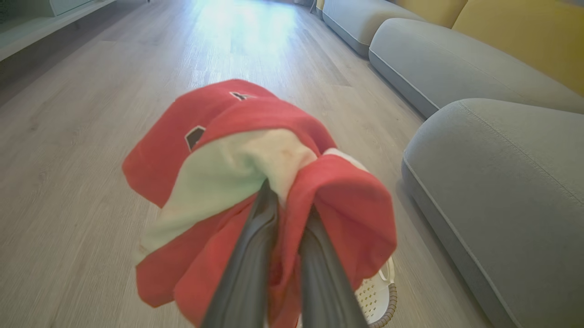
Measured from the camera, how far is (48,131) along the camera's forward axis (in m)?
0.70

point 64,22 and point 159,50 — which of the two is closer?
point 64,22

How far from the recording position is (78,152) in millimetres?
663

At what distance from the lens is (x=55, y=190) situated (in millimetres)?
563

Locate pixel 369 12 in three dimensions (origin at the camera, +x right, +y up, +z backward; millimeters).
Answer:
(612, 1100, -1667)

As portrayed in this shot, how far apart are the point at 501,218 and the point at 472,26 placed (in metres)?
1.65

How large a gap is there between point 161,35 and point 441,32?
1.75 meters

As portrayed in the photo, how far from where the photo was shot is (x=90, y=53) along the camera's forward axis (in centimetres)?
111.2

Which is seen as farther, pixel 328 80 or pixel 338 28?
pixel 338 28

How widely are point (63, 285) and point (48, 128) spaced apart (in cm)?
57.9

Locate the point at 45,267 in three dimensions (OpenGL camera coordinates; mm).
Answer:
(-515, -235, -439)

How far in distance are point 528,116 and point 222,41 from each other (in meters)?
1.64

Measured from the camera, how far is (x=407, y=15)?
5.339 ft

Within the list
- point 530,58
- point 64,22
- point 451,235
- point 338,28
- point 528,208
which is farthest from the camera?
point 338,28

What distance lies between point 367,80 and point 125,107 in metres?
1.35

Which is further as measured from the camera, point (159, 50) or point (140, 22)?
point (140, 22)

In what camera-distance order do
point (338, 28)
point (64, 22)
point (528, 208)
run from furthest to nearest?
1. point (338, 28)
2. point (64, 22)
3. point (528, 208)

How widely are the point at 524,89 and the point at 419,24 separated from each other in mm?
814

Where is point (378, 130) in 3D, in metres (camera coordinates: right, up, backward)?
(0.417, 0.124, -1.040)

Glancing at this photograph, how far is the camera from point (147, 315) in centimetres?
41.4

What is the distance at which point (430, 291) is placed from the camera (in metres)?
0.53

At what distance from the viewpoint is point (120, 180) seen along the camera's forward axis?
622 millimetres

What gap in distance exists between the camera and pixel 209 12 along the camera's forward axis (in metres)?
2.04
